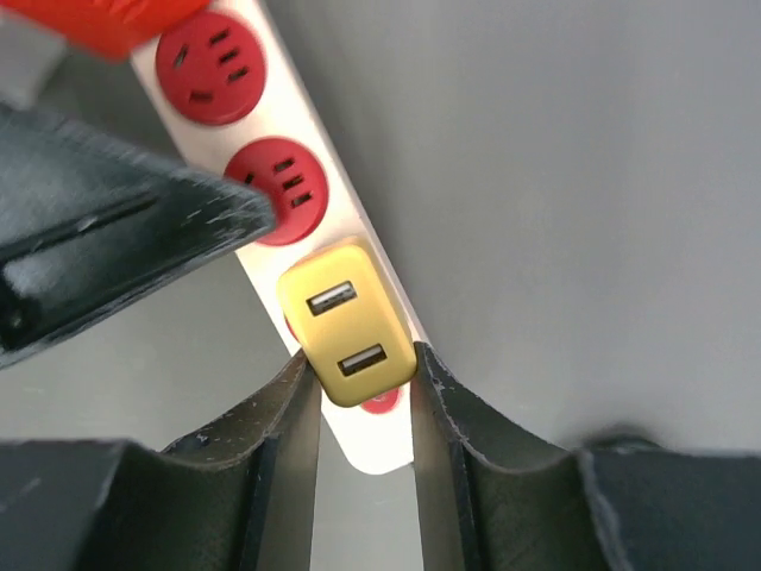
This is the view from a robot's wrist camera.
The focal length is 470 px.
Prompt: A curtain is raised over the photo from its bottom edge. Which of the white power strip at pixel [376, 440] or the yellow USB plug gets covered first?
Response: The white power strip

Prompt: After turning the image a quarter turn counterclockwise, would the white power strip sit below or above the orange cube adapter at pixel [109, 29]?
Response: Above

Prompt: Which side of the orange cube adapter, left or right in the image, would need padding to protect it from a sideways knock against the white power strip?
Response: Right

